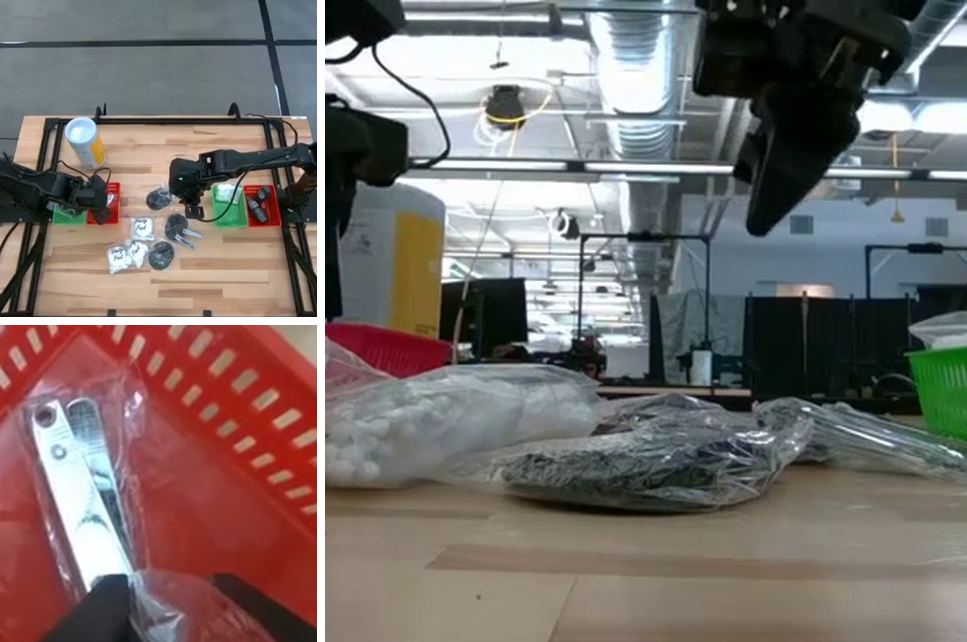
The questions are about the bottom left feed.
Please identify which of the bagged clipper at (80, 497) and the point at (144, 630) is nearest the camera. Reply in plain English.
Measured from the camera, the closer of the bagged clipper at (80, 497) and the point at (144, 630) is the point at (144, 630).
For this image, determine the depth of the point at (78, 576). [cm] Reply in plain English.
From the lens, the point at (78, 576) is about 15.9 cm away.
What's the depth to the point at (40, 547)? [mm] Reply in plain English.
The distance from the camera to the point at (40, 547) is 167 mm.
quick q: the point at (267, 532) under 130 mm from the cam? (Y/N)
N.
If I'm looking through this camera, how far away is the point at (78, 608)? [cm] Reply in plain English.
The range from the camera to the point at (78, 608) is 8.7 cm.
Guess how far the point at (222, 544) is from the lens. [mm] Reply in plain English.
The depth of the point at (222, 544) is 175 mm.
